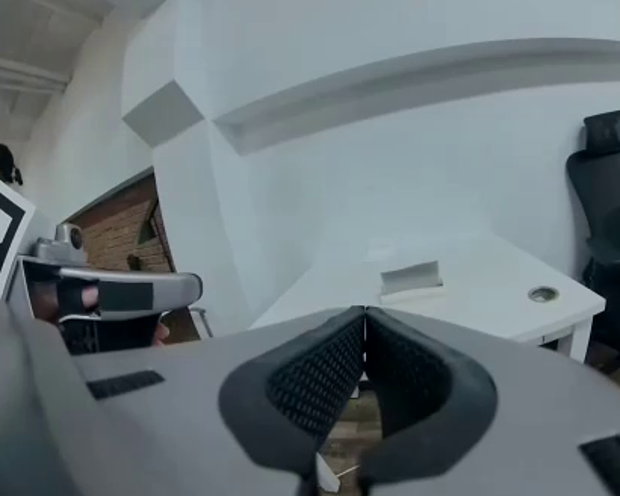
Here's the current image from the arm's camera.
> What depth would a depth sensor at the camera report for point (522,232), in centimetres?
67.7cm
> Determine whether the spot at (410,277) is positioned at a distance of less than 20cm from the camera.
no
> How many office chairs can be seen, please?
Just one office chair.
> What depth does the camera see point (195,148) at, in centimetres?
89.4cm
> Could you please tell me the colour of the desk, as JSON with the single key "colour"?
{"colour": "white"}
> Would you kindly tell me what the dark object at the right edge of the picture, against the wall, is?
It is an office chair with a headrest.
